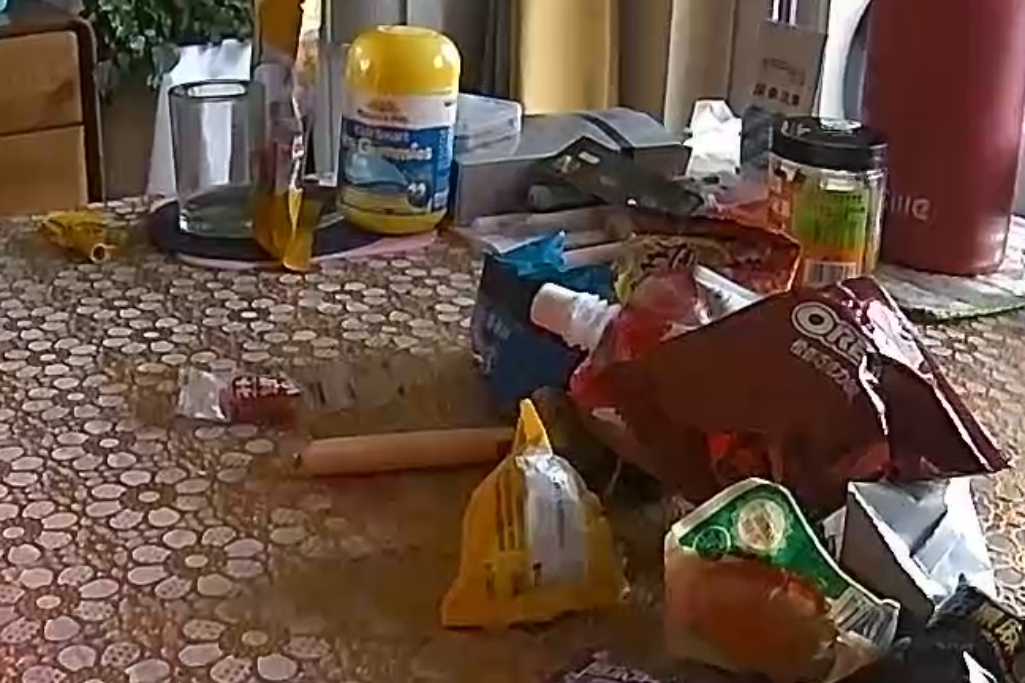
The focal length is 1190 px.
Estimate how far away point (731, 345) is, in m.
0.336
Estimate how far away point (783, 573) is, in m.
0.283
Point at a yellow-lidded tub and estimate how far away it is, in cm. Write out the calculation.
Position in the image: (402, 133)
Edges: (394, 235), (404, 25)
Apparent size = sqrt((404 - 394)^2 + (235 - 25)^2) = 210 px
Physical size ≈ 11.3 cm
Depth = focal length * physical size / apparent size = 1190 * 11.3 / 210 = 64.0 cm
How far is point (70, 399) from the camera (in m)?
0.459
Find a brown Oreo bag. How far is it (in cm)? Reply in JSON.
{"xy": [790, 394], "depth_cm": 31.6}
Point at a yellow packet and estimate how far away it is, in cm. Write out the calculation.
Position in the image: (532, 536)
Edges: (510, 444), (537, 624)
Apparent size = sqrt((537 - 510)^2 + (624 - 444)^2) = 182 px
Physical size ≈ 5.1 cm
Depth = focal length * physical size / apparent size = 1190 * 5.1 / 182 = 33.3 cm
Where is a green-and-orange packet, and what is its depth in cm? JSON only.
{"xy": [769, 584], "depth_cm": 28.5}
